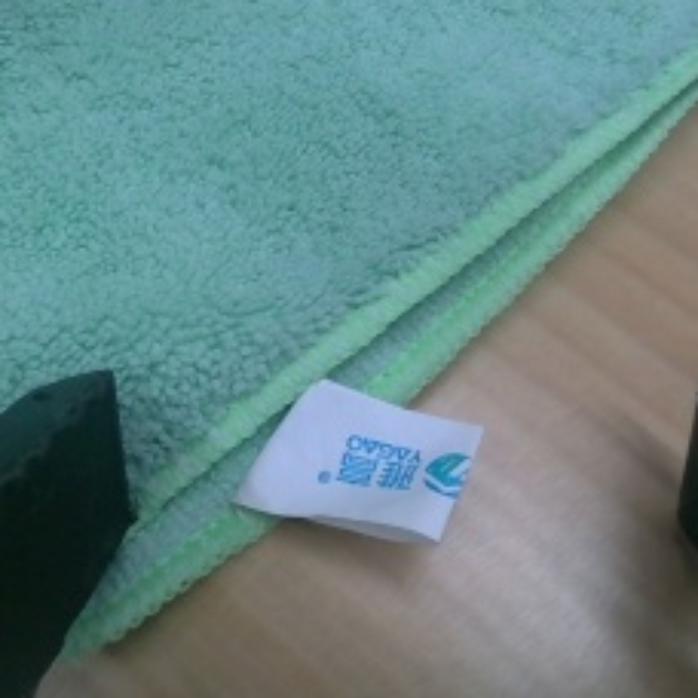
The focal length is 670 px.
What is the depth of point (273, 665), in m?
0.092
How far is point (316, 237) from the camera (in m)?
0.106
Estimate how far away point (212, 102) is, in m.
0.123
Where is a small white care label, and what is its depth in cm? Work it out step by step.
Location: (362, 466)
Endpoints: (270, 438), (457, 496)
Apparent span = sqrt((457 - 270)^2 + (496 - 438)^2) = 196 px
Actual span ≈ 2.8 cm
Depth = focal length * actual span / apparent span = 670 * 2.8 / 196 = 9.6 cm
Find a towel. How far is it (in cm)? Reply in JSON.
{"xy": [221, 197], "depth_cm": 11.1}
